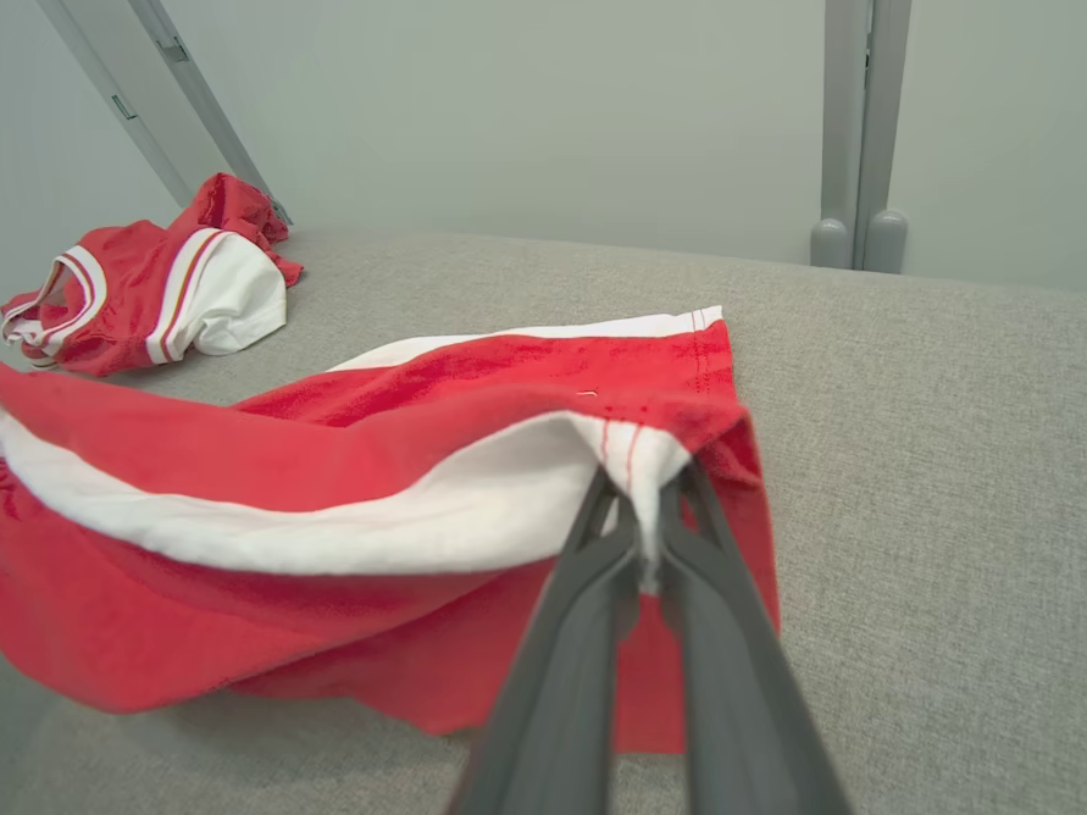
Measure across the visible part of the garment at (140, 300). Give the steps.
Real span: about 22.3 cm
Edge pixels: (25, 353), (285, 236)
Span in pixels = sqrt((285 - 25)^2 + (353 - 236)^2) = 285 px
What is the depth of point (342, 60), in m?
0.75
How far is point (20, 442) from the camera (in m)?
0.18
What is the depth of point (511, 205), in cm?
80.7
